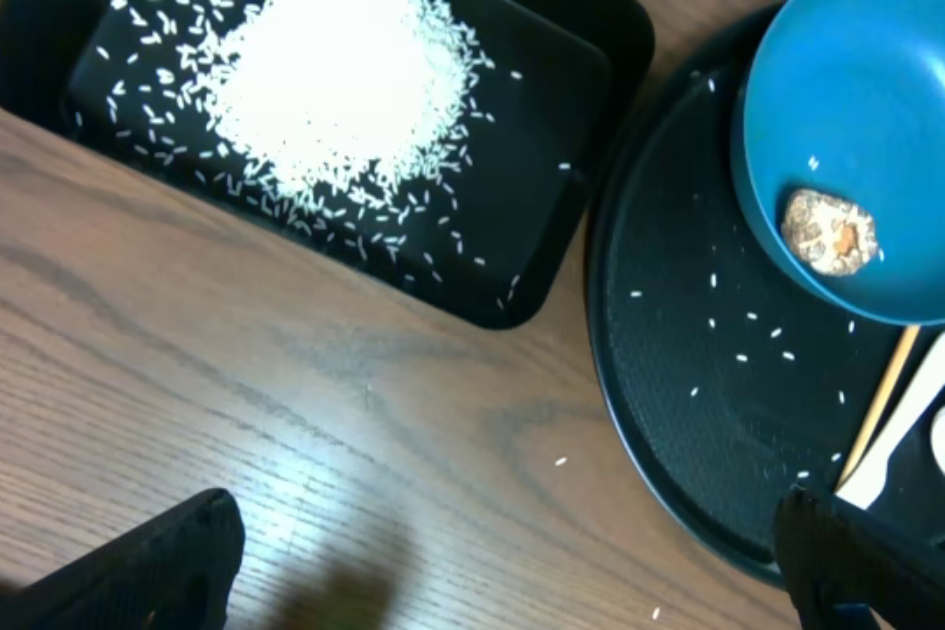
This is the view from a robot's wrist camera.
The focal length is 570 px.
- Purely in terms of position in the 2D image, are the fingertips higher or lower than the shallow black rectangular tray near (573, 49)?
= lower
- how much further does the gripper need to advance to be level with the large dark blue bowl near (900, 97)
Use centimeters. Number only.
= 30.2
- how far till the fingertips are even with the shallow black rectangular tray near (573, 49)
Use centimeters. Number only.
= 28.6
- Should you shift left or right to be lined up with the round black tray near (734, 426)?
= right
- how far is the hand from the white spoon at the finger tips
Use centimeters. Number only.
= 33.3
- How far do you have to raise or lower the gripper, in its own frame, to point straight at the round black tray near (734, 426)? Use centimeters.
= 13.3 down
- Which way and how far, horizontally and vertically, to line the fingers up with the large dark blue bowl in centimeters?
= 24.1 right, 4.1 up
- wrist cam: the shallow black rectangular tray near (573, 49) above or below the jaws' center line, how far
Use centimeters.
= 6.6 up
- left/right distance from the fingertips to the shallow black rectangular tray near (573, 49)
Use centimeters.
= 3.5 right
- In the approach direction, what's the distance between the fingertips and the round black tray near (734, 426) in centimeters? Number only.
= 20.1
